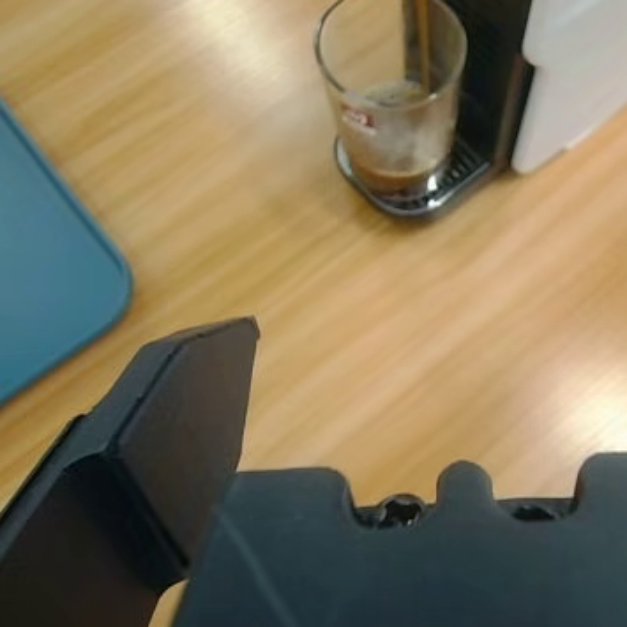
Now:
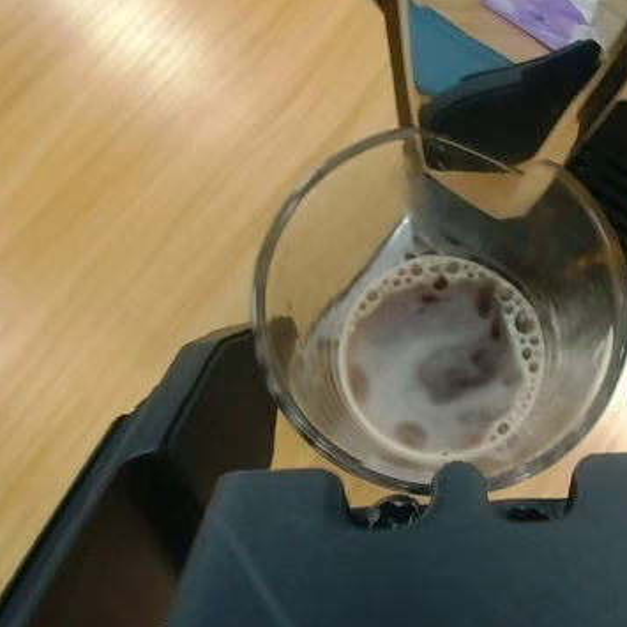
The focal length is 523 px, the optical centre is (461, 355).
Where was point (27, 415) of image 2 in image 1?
[174, 144]
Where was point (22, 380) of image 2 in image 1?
[175, 126]
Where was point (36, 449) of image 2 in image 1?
[175, 161]
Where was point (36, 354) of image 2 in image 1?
[186, 115]
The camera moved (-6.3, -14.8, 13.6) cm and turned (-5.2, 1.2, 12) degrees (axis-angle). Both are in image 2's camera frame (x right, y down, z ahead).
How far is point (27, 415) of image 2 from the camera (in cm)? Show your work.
Same point in image 1: (174, 144)
Lens distortion: small
With the camera's turn undone = (174, 144) rotated by (5.2, -1.2, -12) degrees = (104, 154)
Shift in y = 154 - 415 = -261 px
Pixels from centre = 154 - 355 = -201 px
Depth = (focal length * move down - pixels from centre * move ahead) / shift = (523 * (-14.8) - (-201) * 13.6) / (-261) = (-7740.4 - (-2733.6)) / (-261) = -5006.8 / (-261) = 19.2 cm
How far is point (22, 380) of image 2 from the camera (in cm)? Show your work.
Same point in image 1: (175, 126)
Lens distortion: small
With the camera's turn undone = (175, 126) rotated by (5.2, -1.2, -12) degrees = (100, 134)
Shift in y = 134 - 380 = -246 px
Pixels from centre = 134 - 355 = -221 px
Depth = (focal length * move down - pixels from centre * move ahead) / shift = (523 * (-14.8) - (-221) * 13.6) / (-246) = (-7740.4 - (-3005.6)) / (-246) = -4734.8 / (-246) = 19.2 cm
